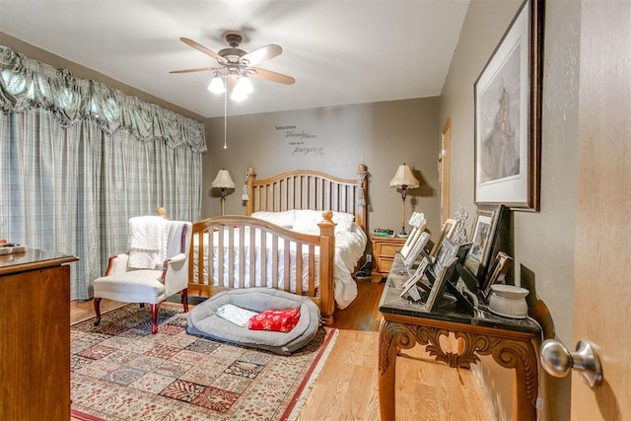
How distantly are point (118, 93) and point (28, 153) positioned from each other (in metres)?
1.14

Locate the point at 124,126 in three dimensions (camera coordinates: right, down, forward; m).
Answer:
(-2.22, -0.97, 3.52)

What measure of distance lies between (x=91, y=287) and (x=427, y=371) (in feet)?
10.8

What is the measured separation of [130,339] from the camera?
226cm

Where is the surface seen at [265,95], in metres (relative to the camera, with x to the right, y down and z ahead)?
(-0.65, -1.51, 3.98)

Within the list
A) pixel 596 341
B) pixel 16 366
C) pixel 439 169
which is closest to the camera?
pixel 596 341

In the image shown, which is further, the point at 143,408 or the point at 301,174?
the point at 301,174

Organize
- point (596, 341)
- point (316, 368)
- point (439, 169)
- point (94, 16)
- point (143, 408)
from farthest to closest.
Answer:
point (439, 169) > point (94, 16) > point (316, 368) > point (143, 408) > point (596, 341)

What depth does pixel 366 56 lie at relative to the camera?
2.91 metres

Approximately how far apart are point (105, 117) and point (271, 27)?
2.16 meters

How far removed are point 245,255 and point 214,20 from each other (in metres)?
1.96

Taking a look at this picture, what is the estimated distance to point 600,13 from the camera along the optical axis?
0.47 meters

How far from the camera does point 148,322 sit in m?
2.57

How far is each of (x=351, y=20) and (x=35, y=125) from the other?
2.91m

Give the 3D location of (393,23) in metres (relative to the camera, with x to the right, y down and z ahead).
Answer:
(0.61, -1.46, 2.36)

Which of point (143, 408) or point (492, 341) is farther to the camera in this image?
point (143, 408)

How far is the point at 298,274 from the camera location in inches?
105

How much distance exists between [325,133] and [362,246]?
1779 millimetres

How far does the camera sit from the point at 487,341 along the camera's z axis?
1021mm

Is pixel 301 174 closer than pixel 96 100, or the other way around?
pixel 96 100

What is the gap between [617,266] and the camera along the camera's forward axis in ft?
1.37

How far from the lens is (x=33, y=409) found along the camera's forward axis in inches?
40.2

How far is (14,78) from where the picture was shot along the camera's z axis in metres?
2.50
